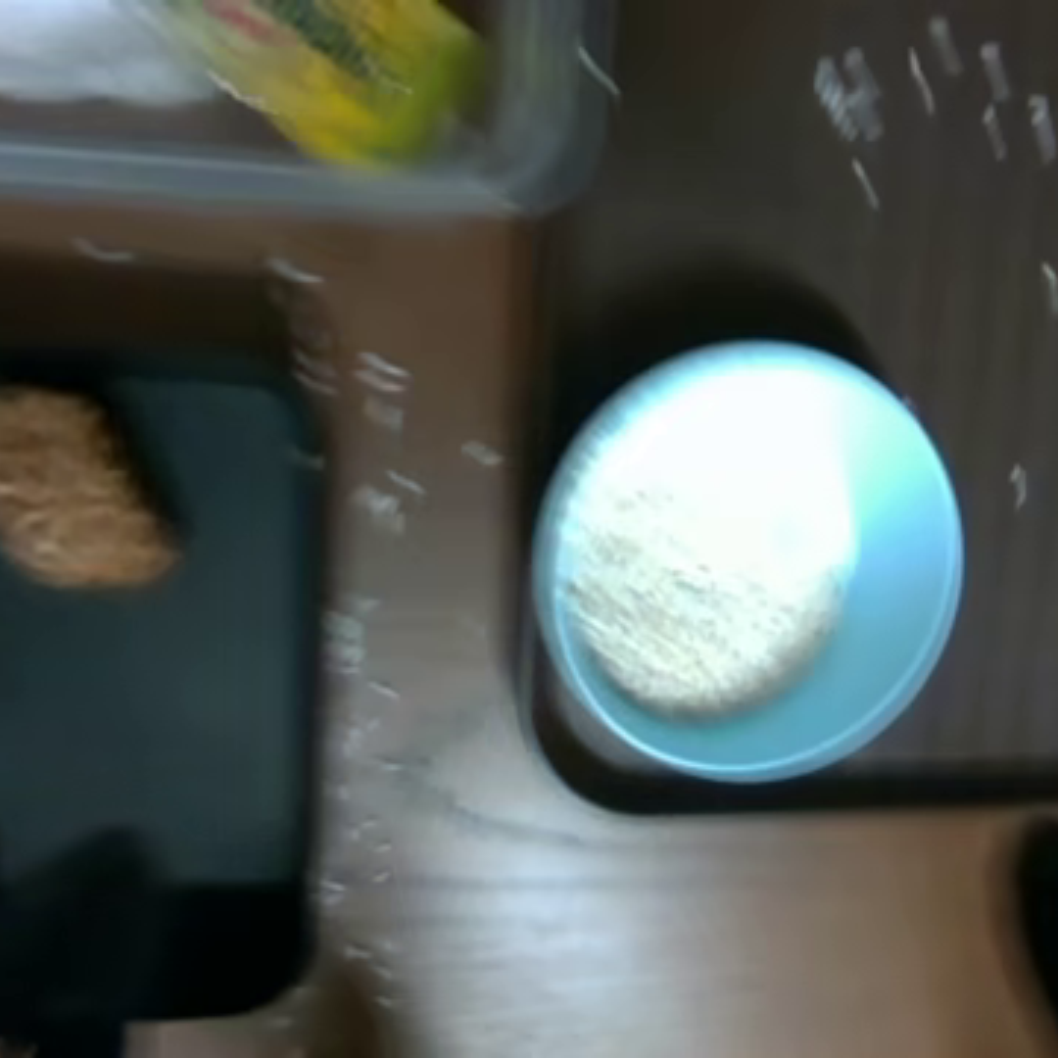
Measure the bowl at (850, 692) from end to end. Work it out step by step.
Real span ~ 12.5 cm
Edges: (747, 342), (747, 780)
Span in pixels = 780 - 342 = 438 px
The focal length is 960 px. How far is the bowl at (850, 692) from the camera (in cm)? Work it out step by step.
Distance = focal length * real span / span in pixels = 960 * 12.5 / 438 = 27.4 cm
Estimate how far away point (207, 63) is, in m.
0.251
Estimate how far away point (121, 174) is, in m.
0.262
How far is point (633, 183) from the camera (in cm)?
28.6
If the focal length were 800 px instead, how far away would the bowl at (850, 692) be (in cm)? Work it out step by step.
Distance = focal length * real span / span in pixels = 800 * 12.5 / 438 = 22.8 cm
